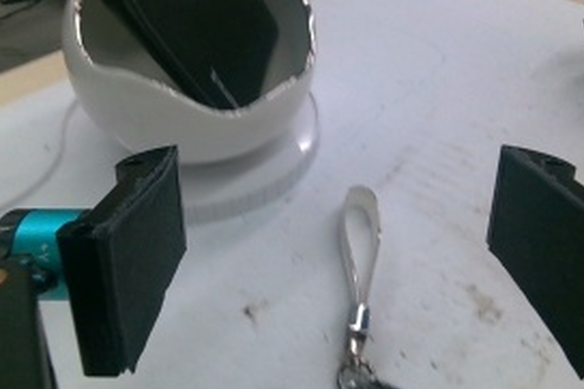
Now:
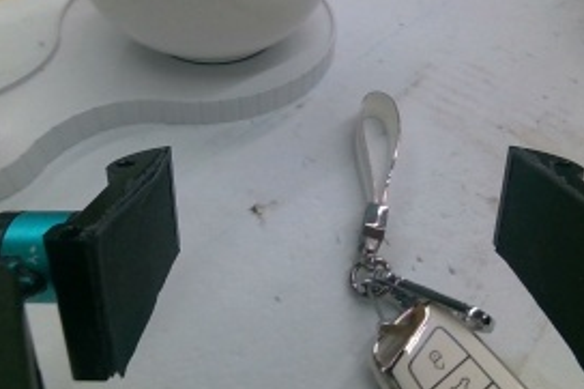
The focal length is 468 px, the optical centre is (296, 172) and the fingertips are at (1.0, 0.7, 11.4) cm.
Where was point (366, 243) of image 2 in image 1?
[350, 344]
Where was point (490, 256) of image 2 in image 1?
[470, 346]
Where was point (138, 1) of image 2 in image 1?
[133, 124]
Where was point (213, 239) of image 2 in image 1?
[210, 344]
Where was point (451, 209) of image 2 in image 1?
[432, 300]
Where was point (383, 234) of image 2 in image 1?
[365, 335]
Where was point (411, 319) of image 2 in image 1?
out of view
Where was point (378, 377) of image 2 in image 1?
out of view
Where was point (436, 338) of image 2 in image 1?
out of view
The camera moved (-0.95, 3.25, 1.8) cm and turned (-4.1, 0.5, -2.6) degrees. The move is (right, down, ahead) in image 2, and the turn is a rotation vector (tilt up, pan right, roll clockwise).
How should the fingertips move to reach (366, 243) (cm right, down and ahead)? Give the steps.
Match in image 1: (350, 344)
Lens distortion: small
Without the rotation = (350, 344) rotated by (4.1, -0.5, 2.6) degrees = (338, 309)
Parallax in y = 309 - 243 = 66 px
Pixels from centre = 309 - 172 = 137 px
Depth = (focal length * move down - pixels from centre * move ahead) / parallax = (468 * 3.25 - 137 * 1.8) / 66 = (1521 - 246.6) / 66 = 1274.4 / 66 = 19.3 cm
Right of the camera = (x - centre x) * depth / focal length = (366 - 296) * 19.3 / 468 = 2.9 cm
Down from the camera = (y - centre y) * depth / focal length = (243 - 172) * 19.3 / 468 = 2.9 cm
Offset = (right, down, depth) - fingertips = (2.9, 2.9, 19.3) - (1.0, 0.7, 11.4) = (1.9, 2.2, 7.9) cm
Between the fingers? no
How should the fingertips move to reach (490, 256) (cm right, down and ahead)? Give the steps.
Match in image 1: (470, 346)
Lens distortion: small
Without the rotation = (470, 346) rotated by (4.1, -0.5, 2.6) degrees = (454, 316)
Parallax in y = 316 - 256 = 60 px
Pixels from centre = 316 - 172 = 144 px
Depth = (focal length * move down - pixels from centre * move ahead) / parallax = (468 * 3.25 - 144 * 1.8) / 60 = (1521 - 259.2) / 60 = 1261.8 / 60 = 21.0 cm
Right of the camera = (x - centre x) * depth / focal length = (490 - 296) * 21.0 / 468 = 8.7 cm
Down from the camera = (y - centre y) * depth / focal length = (256 - 172) * 21.0 / 468 = 3.8 cm
Offset = (right, down, depth) - fingertips = (8.7, 3.8, 21.0) - (1.0, 0.7, 11.4) = (7.7, 3.1, 9.6) cm
Between the fingers? no
